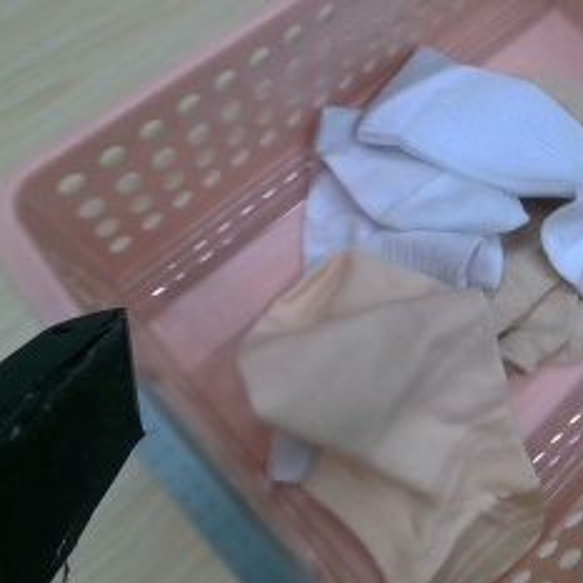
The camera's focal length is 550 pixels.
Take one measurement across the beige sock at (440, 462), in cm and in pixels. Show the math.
Real span ≈ 14.0 cm
Edges: (316, 270), (508, 567)
Apparent span = √((508 - 316)² + (567 - 270)²) = 354 px
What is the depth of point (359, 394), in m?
0.177
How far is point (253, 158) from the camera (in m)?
0.235
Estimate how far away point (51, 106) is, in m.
0.251
